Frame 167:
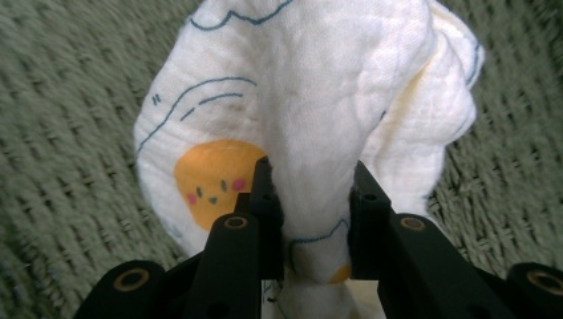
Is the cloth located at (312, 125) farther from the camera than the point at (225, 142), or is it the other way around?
The point at (225, 142)
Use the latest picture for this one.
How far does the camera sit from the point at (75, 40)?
4.9 inches
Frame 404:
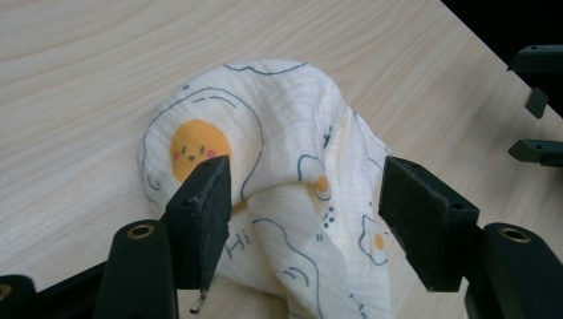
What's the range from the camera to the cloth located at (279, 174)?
5.2 inches
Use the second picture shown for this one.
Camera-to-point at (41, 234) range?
5.3 inches
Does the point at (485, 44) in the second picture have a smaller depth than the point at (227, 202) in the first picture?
No
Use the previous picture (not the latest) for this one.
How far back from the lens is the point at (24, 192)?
5.1 inches
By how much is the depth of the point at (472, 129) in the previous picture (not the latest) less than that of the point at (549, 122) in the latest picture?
7.6 inches
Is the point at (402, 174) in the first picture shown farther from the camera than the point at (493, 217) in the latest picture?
No
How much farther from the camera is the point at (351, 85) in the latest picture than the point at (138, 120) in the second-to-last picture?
5.3 inches
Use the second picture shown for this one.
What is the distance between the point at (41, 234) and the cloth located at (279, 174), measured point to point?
4.5 inches
